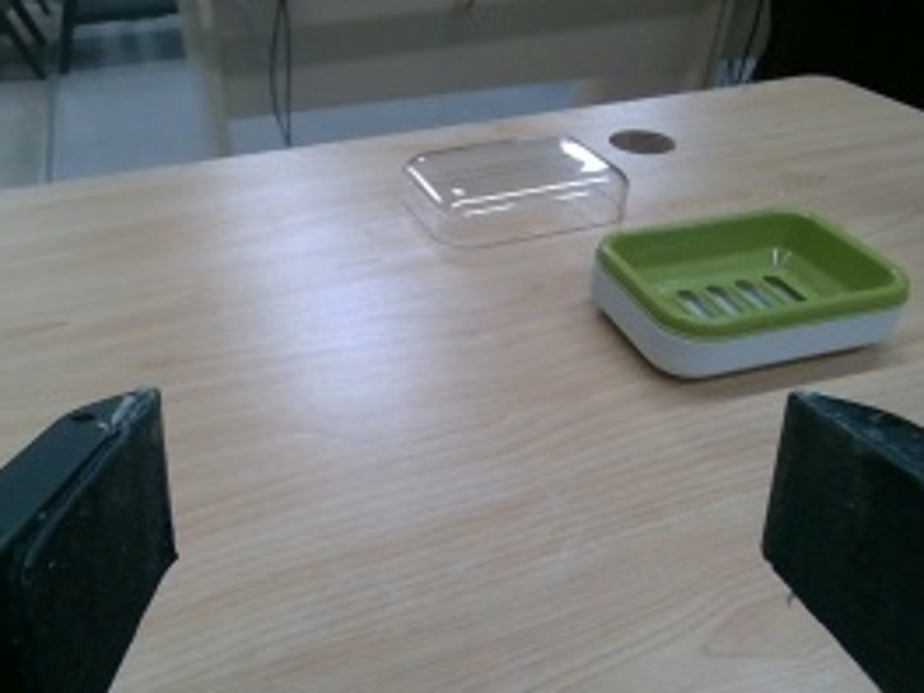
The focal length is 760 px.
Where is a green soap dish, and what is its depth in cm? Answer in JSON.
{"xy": [750, 288], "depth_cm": 39.5}
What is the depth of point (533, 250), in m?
0.45
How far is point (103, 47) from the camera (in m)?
3.26
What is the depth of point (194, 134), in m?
2.41
